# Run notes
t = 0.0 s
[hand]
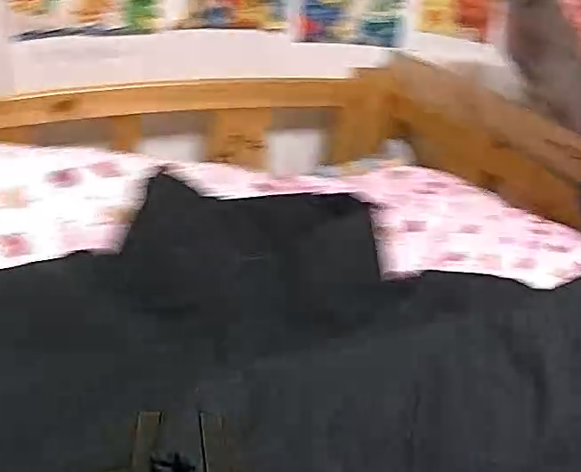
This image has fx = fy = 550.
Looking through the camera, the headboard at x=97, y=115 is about 34.5 in away.
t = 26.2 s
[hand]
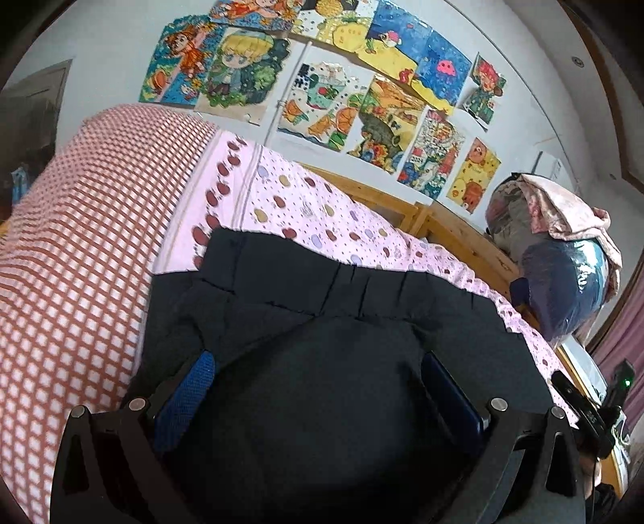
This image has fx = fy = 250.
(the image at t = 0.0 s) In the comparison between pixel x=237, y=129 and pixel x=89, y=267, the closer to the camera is pixel x=89, y=267.
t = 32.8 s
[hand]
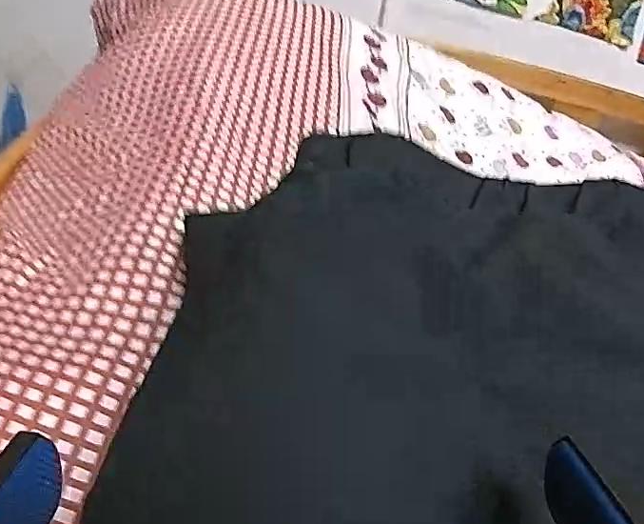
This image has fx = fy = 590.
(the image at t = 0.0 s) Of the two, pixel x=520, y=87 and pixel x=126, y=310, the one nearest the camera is pixel x=126, y=310.
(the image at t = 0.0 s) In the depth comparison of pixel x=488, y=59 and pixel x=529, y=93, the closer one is pixel x=529, y=93.
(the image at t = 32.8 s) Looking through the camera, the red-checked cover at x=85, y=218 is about 12.6 in away.
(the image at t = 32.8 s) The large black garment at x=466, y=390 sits 5.6 in from the camera.
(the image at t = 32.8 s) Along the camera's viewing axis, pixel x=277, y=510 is 4.3 in out.
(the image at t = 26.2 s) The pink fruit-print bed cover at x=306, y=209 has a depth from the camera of 13.0 in.
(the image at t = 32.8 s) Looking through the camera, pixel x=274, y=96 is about 17.0 in away.
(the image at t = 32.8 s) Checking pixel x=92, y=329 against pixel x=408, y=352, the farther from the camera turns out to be pixel x=92, y=329.
